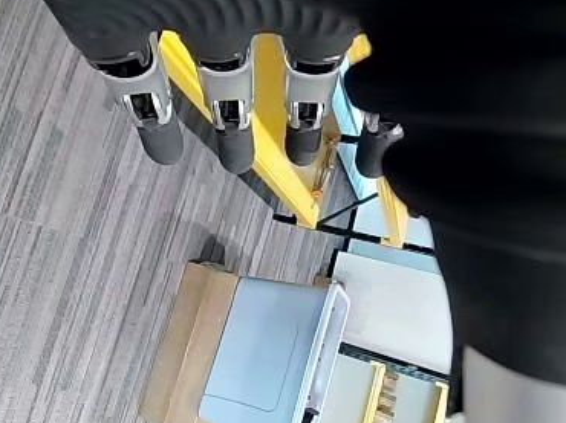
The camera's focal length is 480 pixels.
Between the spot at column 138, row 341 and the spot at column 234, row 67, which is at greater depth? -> the spot at column 138, row 341
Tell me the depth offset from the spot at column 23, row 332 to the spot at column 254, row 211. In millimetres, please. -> approx. 724 millimeters
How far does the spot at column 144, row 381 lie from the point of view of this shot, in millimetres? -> approx. 1072 millimeters
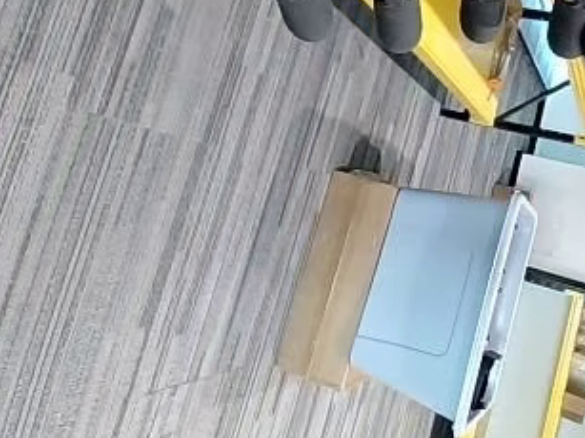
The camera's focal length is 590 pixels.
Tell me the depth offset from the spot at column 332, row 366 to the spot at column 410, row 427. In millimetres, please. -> approx. 797 millimeters
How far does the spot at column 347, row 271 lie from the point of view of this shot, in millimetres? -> approx. 1154 millimeters
